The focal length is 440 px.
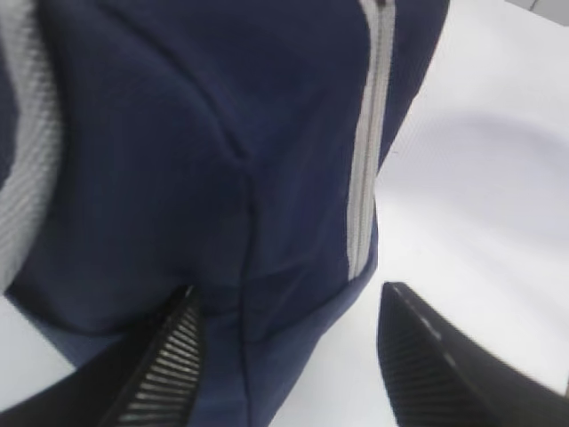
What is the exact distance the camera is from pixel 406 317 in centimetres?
9.7

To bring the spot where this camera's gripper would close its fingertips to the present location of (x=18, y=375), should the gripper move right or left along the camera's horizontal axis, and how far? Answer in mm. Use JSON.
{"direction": "left", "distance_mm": 145}

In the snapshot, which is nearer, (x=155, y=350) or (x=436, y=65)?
(x=155, y=350)

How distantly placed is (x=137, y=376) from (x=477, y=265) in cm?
28.4

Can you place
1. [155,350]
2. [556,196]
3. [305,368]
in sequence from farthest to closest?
[556,196] → [305,368] → [155,350]

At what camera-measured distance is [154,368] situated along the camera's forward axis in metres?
0.08

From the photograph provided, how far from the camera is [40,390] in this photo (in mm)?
231

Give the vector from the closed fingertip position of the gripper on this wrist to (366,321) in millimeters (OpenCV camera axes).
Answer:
(49, 41, 155)

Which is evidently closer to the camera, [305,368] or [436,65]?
[305,368]

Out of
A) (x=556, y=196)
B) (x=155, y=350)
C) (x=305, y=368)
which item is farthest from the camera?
(x=556, y=196)

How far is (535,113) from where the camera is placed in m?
0.42

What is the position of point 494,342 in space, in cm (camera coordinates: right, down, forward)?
(13.1, 9.0, 27.6)

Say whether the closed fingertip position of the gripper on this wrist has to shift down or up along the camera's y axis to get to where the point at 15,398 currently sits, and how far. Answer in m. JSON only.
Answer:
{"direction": "down", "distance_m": 0.068}

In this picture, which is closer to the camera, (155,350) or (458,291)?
(155,350)

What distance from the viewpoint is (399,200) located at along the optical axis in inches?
13.23

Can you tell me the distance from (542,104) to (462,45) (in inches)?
4.11

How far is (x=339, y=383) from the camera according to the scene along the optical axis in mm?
251

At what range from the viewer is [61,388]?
0.07m

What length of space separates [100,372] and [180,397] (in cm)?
2.7

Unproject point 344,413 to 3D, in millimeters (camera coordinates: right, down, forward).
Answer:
(33, 118, 242)

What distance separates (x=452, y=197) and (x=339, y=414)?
0.614 feet

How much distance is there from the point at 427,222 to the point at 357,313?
95 millimetres

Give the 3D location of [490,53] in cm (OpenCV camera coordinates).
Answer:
(21.8, -15.4, 46.8)

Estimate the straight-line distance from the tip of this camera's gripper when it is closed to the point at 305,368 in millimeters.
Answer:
149

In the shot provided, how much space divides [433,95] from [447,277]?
0.19m

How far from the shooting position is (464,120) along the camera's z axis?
399 mm

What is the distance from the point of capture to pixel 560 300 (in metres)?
0.30
